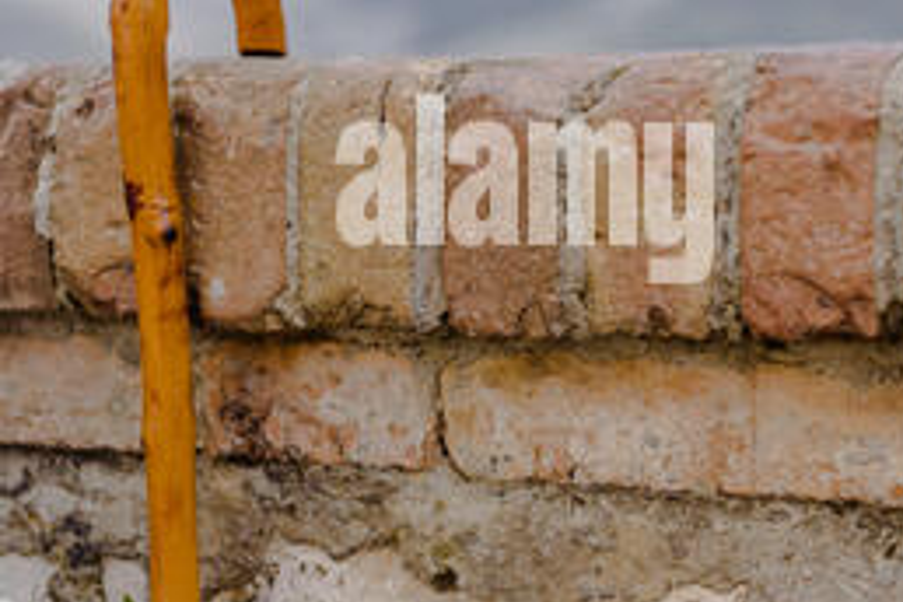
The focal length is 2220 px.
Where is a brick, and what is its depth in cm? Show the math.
Pixel: (600, 421)
Opposite edges: (446, 411), (750, 432)
Span in pixels = √((750 − 446)² + (432 − 411)²) = 305 px
Real span ≈ 13.3 cm
Distance from the camera = focal length × real span ÷ span in pixels = 2220 × 13.3 ÷ 305 = 96.8 cm
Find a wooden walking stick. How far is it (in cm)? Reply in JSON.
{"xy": [173, 362], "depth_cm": 97.4}
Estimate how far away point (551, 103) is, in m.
0.955
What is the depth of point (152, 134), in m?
0.964
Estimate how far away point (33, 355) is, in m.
1.078
